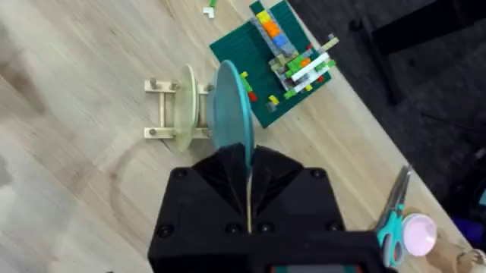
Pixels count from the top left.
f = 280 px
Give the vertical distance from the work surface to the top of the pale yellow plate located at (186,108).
12.1 cm.
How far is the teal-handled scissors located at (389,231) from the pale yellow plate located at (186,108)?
43.1 cm.
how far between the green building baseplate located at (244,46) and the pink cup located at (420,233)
49.2 cm.
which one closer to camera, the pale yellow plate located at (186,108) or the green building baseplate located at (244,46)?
The pale yellow plate.
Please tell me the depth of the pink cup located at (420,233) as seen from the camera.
54.4 cm.
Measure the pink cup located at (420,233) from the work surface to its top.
2.1 cm.
